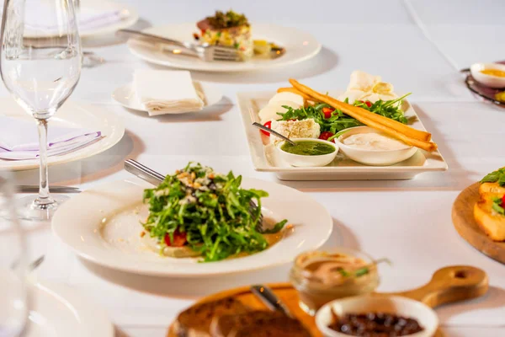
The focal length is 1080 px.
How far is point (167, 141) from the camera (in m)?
1.375
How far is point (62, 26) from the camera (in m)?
1.088
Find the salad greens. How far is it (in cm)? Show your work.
Position in the image: (206, 213)
Endpoints: (144, 200), (279, 230)
Apparent size = sqrt((279 - 144)^2 + (230 - 200)^2) = 138 px
Actual size: about 13.4 cm
Distance from the camera = focal length * actual size / apparent size = 1080 * 13.4 / 138 = 104.9 cm
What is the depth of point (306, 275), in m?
0.926
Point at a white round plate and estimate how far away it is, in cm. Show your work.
Position in the image: (125, 248)
Endpoints: (52, 228), (330, 231)
Apparent size = sqrt((330 - 52)^2 + (231 - 228)^2) = 278 px
Actual size: about 27.7 cm
Distance from the camera = focal length * actual size / apparent size = 1080 * 27.7 / 278 = 107.6 cm
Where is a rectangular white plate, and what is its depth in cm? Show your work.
Position in the image: (341, 162)
Endpoints: (247, 136), (443, 170)
Apparent size = sqrt((443 - 247)^2 + (170 - 136)^2) = 199 px
Actual size: about 23.5 cm
Distance from the camera = focal length * actual size / apparent size = 1080 * 23.5 / 199 = 127.5 cm
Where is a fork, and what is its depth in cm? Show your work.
Position in the image: (160, 178)
Endpoints: (124, 164), (263, 220)
Apparent size = sqrt((263 - 124)^2 + (220 - 164)^2) = 150 px
Actual size: about 16.1 cm
Distance from the camera = focal length * actual size / apparent size = 1080 * 16.1 / 150 = 115.9 cm
